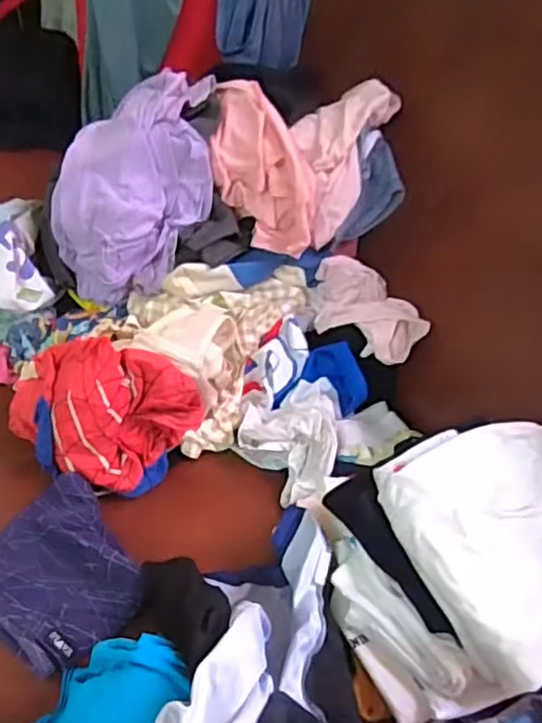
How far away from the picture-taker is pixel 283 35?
0.989 meters

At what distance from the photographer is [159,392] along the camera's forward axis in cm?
67.0

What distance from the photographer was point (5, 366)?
2.708ft

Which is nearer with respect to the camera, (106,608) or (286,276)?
(106,608)

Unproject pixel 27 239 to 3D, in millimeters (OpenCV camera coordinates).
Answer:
(-322, -157, 838)

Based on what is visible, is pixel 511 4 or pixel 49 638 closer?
pixel 49 638

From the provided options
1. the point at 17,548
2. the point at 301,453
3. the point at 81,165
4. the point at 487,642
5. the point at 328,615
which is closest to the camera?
the point at 487,642

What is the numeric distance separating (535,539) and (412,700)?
0.168 meters

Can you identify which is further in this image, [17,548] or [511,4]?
[511,4]

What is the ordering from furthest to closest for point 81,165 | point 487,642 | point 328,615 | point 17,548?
point 81,165
point 17,548
point 328,615
point 487,642

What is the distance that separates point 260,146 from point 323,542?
1.497 feet

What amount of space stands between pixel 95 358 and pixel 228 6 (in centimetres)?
51.2

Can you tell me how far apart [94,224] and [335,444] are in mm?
396

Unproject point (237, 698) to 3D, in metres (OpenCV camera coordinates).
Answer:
(-0.022, 0.236, 0.417)

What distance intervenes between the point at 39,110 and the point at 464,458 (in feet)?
2.534

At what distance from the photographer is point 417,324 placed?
0.782m

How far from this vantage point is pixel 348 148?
0.798 metres

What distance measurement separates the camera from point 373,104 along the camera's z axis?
811 millimetres

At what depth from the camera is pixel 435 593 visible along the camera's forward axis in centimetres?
53.9

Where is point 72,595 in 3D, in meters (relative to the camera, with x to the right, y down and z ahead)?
(-0.199, 0.235, 0.593)

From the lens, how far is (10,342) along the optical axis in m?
0.828

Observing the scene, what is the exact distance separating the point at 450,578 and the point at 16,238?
0.654 metres

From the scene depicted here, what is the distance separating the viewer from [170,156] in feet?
2.583
